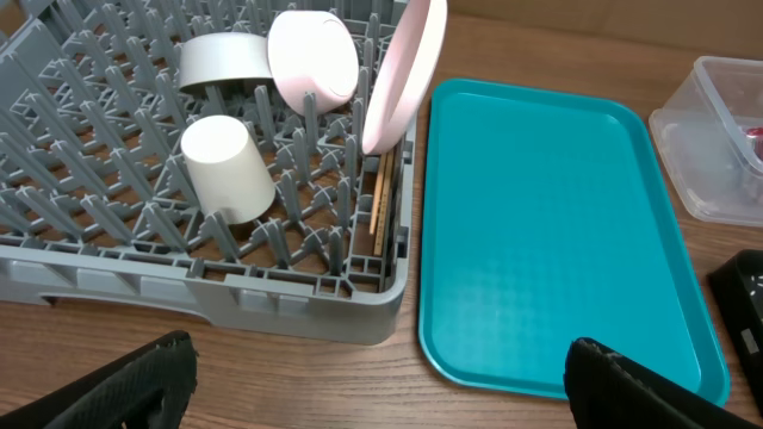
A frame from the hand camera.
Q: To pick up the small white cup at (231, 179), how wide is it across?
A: 2.5 inches
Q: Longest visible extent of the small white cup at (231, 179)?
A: 3.9 inches
